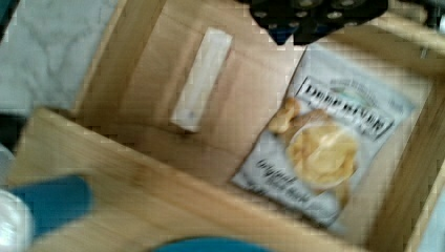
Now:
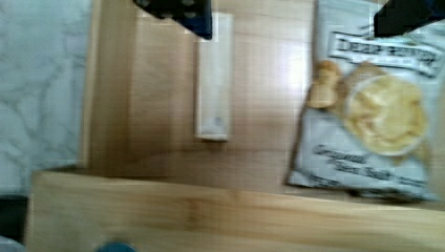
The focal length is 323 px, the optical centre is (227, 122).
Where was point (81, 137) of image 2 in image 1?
[80, 91]
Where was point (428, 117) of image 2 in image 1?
[355, 168]
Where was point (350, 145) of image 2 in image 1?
[285, 167]
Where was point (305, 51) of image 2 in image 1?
[284, 84]
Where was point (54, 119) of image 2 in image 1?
[71, 68]
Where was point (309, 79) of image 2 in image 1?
[278, 106]
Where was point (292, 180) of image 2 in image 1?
[234, 179]
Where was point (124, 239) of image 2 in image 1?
[84, 176]
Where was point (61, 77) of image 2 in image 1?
[88, 37]
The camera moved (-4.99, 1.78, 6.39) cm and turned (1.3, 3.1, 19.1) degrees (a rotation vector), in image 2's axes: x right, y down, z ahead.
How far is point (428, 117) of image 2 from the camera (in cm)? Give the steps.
Same point in image 1: (355, 168)
Lens distortion: small
Without the rotation = (355, 168) rotated by (-1.3, -3.1, -19.1) degrees = (345, 134)
Parallax in x = 345 − 428 = -83 px
Pixels from centre = 345 − 227 = 118 px
Depth = (focal length × move right − pixels from centre × move ahead) / parallax = (323 × (-4.99) − 118 × 6.39) / (-83) = (-1611.77 − 754.02) / (-83) = -2365.79 / (-83) = 28.5 cm
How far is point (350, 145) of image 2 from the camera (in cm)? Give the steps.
Same point in image 1: (285, 167)
Lens distortion: small
Without the rotation = (285, 167) rotated by (-1.3, -3.1, -19.1) degrees = (280, 155)
Parallax in x = 280 − 350 = -70 px
Pixels from centre = 280 − 227 = 53 px
Depth = (focal length × move right − pixels from centre × move ahead) / parallax = (323 × (-4.99) − 53 × 6.39) / (-70) = (-1611.77 − 338.67) / (-70) = -1950.44 / (-70) = 27.9 cm
